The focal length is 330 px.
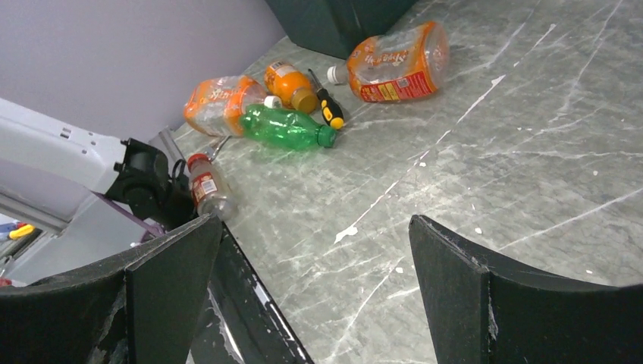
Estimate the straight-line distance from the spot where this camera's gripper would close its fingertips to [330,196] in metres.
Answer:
0.31

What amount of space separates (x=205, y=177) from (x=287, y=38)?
419 millimetres

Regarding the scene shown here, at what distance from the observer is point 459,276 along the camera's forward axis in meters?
0.09

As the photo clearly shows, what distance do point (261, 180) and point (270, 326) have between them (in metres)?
0.23

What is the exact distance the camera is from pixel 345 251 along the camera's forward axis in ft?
1.32

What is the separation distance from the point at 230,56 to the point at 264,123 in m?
0.32

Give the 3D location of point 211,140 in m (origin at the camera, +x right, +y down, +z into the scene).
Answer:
(-0.231, -0.079, 0.652)

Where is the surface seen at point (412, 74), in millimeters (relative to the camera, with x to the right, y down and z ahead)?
(116, -144, 447)

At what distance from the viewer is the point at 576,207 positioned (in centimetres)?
32.6

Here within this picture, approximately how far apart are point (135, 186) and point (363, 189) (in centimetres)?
30.7

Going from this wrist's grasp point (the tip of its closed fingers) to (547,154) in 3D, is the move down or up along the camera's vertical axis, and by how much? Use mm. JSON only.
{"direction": "up", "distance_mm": 48}

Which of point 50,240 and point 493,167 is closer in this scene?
point 493,167

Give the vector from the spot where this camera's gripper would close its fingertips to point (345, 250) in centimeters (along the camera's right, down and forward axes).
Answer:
(2.8, 6.7, 25.4)

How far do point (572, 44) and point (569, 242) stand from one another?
0.29 m

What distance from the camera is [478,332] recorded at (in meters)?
0.08

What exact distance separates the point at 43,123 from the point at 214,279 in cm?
28.2

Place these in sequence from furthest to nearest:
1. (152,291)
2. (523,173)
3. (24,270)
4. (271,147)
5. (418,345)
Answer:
(24,270), (271,147), (523,173), (418,345), (152,291)

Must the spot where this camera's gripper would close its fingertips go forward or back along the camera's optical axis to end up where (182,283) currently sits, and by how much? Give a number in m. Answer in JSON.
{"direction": "back", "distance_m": 0.038}

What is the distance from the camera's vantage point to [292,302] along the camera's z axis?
0.39 m

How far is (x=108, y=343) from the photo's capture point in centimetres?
7.4

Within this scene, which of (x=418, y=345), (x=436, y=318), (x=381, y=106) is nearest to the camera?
(x=436, y=318)

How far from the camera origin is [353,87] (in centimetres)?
52.5

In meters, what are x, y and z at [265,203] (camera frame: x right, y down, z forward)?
(-0.094, 0.035, 0.501)

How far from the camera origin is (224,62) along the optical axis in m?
0.74

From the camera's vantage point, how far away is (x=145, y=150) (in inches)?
18.13

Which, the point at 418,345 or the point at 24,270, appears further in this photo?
the point at 24,270
